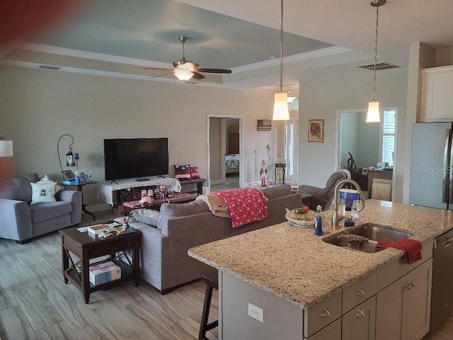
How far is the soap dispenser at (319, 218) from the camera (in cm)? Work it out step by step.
Endpoints: (318, 204), (318, 236)
Actual size ≈ 22.7 cm
Size in the image = 236 − 204 = 32 px
Focal length ≈ 360 px
Depth = focal length × actual size ÷ size in the image = 360 × 22.7 ÷ 32 = 255.4 cm
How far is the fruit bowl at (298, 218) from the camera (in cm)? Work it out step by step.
Endpoints: (285, 217), (315, 219)
Actual size ≈ 24.2 cm
Size in the image = √((315 − 285)² + (219 − 217)²) = 30 px
Depth = focal length × actual size ÷ size in the image = 360 × 24.2 ÷ 30 = 290.4 cm
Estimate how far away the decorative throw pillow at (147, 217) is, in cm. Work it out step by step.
Endpoints: (130, 212), (159, 220)
Actual size ≈ 33.5 cm
Size in the image = √((159 − 130)² + (220 − 212)²) = 30 px
Depth = focal length × actual size ÷ size in the image = 360 × 33.5 ÷ 30 = 402.0 cm
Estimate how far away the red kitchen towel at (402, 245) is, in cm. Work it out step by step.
Endpoints: (377, 241), (421, 259)
Actual size ≈ 30.9 cm
Size in the image = √((421 − 377)² + (259 − 241)²) = 48 px
Depth = focal length × actual size ÷ size in the image = 360 × 30.9 ÷ 48 = 231.8 cm
